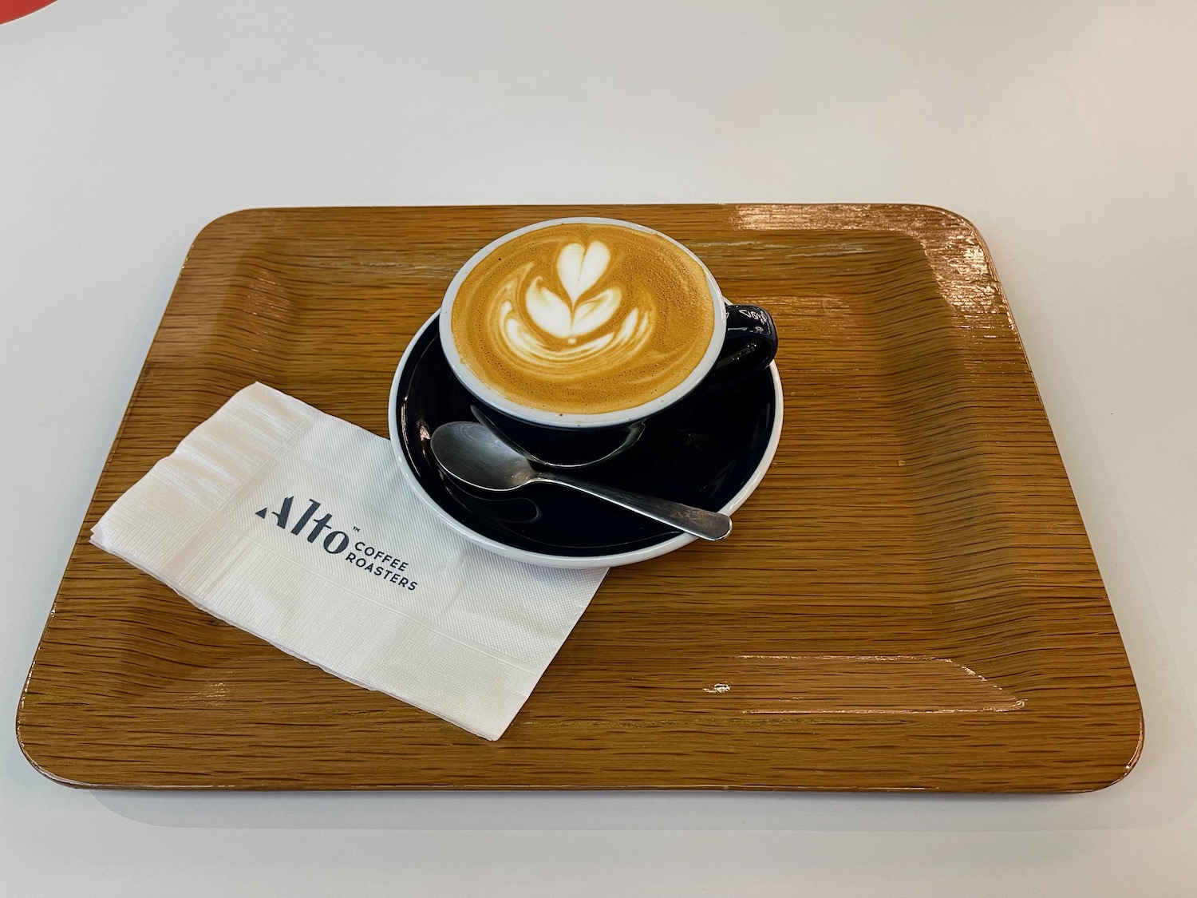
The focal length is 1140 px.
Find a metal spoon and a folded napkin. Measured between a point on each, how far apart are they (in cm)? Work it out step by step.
Metal spoon: at (516, 472), depth ≈ 40.1 cm
Folded napkin: at (342, 563), depth ≈ 39.7 cm
Gap across the image ≈ 6.8 cm
Depth gap = 40.1 - 39.7 = 0.4 cm
Distance = √(gap across the image² + depth gap²) = √(6.8² + 0.4²) = 6.8 cm
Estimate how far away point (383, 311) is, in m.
0.49
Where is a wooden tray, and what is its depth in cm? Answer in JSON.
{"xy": [696, 641], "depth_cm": 39.4}
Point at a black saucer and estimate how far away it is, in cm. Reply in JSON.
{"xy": [574, 520], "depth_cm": 39.7}
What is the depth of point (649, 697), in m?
0.38
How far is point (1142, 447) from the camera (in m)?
0.47
